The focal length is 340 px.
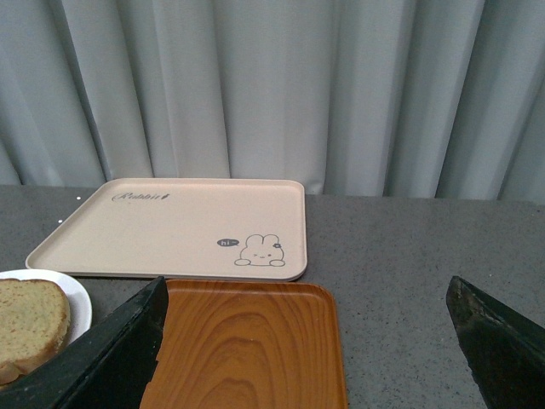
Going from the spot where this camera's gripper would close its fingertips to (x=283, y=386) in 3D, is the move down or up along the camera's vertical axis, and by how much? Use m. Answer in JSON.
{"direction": "down", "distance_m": 0.143}

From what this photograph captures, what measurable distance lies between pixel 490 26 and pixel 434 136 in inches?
6.87

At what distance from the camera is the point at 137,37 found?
532mm

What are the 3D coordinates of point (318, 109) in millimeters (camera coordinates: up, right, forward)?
(165, 75, 564)

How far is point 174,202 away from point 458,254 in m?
0.467

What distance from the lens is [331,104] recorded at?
1.891ft

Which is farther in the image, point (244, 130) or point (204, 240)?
point (244, 130)

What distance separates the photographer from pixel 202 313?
1.275 feet

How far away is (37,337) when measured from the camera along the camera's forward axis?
30.9 centimetres

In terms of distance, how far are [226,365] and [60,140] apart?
1.704 feet

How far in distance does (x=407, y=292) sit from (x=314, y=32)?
1.279ft

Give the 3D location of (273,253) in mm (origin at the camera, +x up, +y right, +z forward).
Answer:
(-64, 1, 484)

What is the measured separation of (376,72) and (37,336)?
1.802ft

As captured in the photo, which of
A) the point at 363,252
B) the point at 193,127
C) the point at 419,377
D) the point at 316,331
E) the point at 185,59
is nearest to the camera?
the point at 419,377

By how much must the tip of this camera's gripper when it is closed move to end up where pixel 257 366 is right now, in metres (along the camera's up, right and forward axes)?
(-0.133, -0.023, 0.231)

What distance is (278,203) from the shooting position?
602mm

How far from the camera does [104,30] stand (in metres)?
0.506

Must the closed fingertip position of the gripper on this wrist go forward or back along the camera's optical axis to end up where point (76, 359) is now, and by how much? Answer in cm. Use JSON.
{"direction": "back", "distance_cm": 3.4}

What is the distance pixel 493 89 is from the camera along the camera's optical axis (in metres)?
0.538

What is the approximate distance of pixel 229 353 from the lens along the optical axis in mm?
345

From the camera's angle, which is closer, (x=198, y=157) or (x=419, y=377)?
(x=419, y=377)

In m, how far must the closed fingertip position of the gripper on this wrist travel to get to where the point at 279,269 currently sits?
0.358

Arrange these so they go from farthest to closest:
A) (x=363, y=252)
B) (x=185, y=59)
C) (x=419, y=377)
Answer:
(x=185, y=59) > (x=363, y=252) > (x=419, y=377)

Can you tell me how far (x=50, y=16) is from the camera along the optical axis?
51.3 centimetres

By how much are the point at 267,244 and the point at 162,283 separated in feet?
1.340

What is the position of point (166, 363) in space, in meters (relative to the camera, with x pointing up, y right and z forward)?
(-0.154, -0.106, 0.336)
